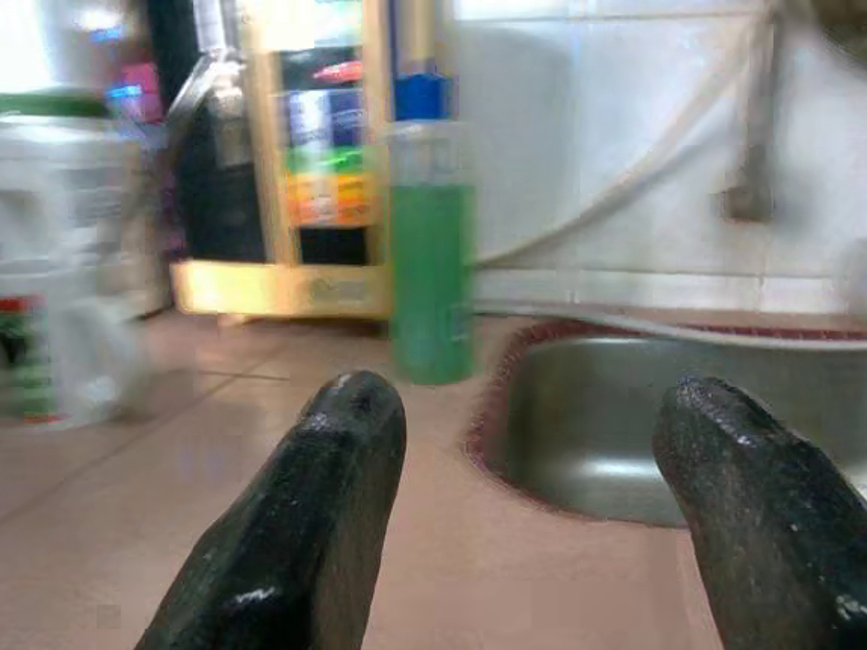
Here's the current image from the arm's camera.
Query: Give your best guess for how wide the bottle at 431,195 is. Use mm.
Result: roughly 51 millimeters
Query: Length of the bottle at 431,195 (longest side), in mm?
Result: roughly 195 millimeters
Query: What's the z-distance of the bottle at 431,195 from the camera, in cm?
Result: roughly 37.8 centimeters
